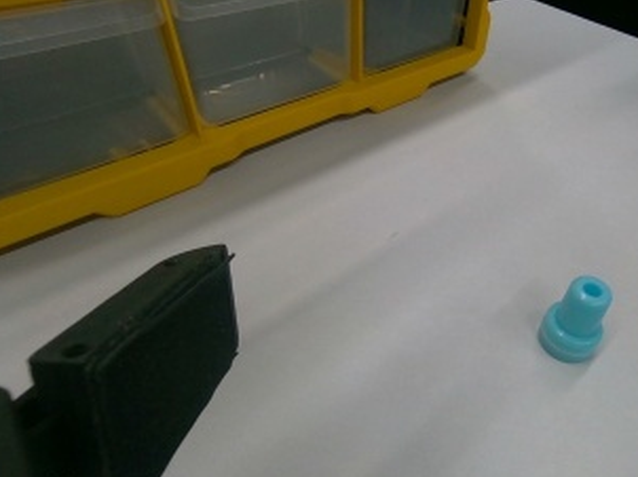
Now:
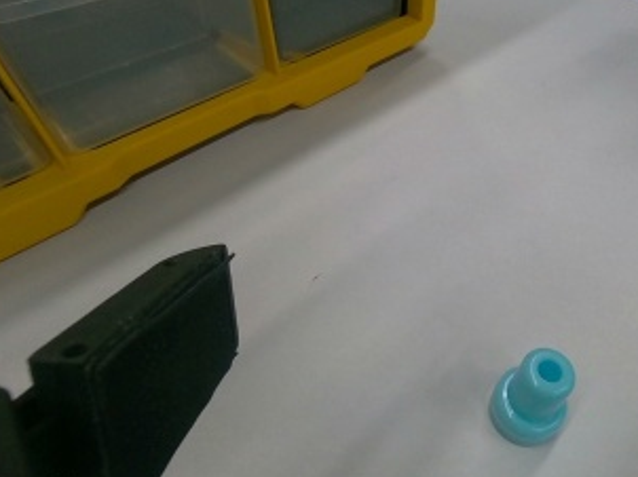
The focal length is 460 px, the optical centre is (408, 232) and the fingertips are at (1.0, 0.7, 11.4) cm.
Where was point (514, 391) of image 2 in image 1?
[562, 310]
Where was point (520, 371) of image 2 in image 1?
[568, 291]
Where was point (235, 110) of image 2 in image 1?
[326, 107]
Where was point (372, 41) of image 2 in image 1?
[435, 63]
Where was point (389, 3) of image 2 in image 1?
[447, 35]
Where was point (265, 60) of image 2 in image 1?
[351, 69]
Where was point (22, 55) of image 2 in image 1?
[191, 47]
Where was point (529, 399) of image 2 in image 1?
[575, 313]
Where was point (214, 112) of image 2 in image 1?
[309, 107]
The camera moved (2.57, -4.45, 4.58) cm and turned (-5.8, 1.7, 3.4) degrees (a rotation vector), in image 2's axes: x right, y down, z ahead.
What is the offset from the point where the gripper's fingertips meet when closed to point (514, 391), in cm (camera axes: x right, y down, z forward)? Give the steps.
In image 1: (562, 310)
Lens distortion: small
With the camera's turn undone = (562, 310) rotated by (5.8, -1.7, -3.4) degrees = (548, 254)
Shift in y = 254 - 391 = -137 px
Pixels from centre = 254 - 232 = 22 px
Depth = (focal length × move down - pixels from centre × move ahead) / shift = (460 × (-4.45) - 22 × 4.58) / (-137) = (-2047 - 100.76) / (-137) = -2147.76 / (-137) = 15.7 cm
Right of the camera = (x - centre x) × depth / focal length = (514 - 408) × 15.7 / 460 = 3.6 cm
Down from the camera = (y - centre y) × depth / focal length = (391 - 232) × 15.7 / 460 = 5.4 cm
Offset = (right, down, depth) - fingertips = (3.6, 5.4, 15.7) - (1.0, 0.7, 11.4) = (2.6, 4.7, 4.3) cm
Between the fingers? no
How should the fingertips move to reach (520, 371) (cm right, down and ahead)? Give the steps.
In image 1: (568, 291)
Lens distortion: small
With the camera's turn undone = (568, 291) rotated by (5.8, -1.7, -3.4) degrees = (554, 235)
Shift in y = 235 - 371 = -136 px
Pixels from centre = 235 - 232 = 3 px
Depth = (focal length × move down - pixels from centre × move ahead) / shift = (460 × (-4.45) - 3 × 4.58) / (-136) = (-2047 - 13.74) / (-136) = -2060.74 / (-136) = 15.2 cm
Right of the camera = (x - centre x) × depth / focal length = (520 - 408) × 15.2 / 460 = 3.7 cm
Down from the camera = (y - centre y) × depth / focal length = (371 - 232) × 15.2 / 460 = 4.6 cm
Offset = (right, down, depth) - fingertips = (3.7, 4.6, 15.2) - (1.0, 0.7, 11.4) = (2.7, 3.9, 3.8) cm
Between the fingers? no
